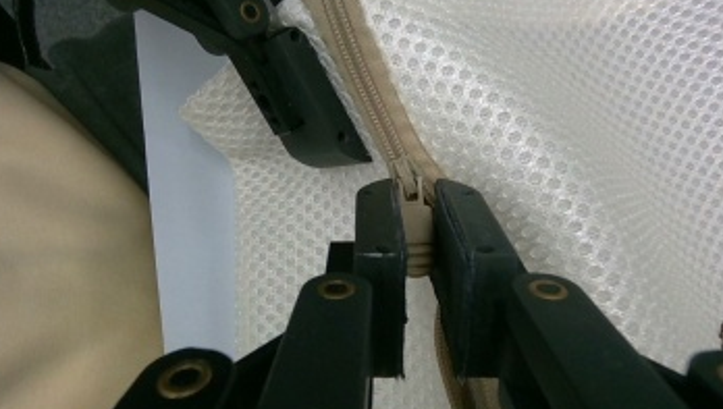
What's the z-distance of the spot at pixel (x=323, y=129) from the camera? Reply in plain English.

The camera is 4.6 inches from the spot at pixel (x=323, y=129).

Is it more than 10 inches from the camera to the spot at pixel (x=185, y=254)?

Nope

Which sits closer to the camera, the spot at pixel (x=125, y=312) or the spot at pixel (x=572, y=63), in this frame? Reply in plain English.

The closer one is the spot at pixel (x=572, y=63).

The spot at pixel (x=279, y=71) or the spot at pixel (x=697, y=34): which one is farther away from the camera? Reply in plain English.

I'd go with the spot at pixel (x=697, y=34).

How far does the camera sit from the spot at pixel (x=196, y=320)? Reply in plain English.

6.1 inches from the camera.

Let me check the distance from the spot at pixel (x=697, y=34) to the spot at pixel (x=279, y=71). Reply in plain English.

Best guess: 5.3 inches.

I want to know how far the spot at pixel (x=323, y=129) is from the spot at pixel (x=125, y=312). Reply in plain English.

Roughly 5.3 inches.

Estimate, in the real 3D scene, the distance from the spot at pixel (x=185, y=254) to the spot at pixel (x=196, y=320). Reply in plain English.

Close to 0.9 inches.

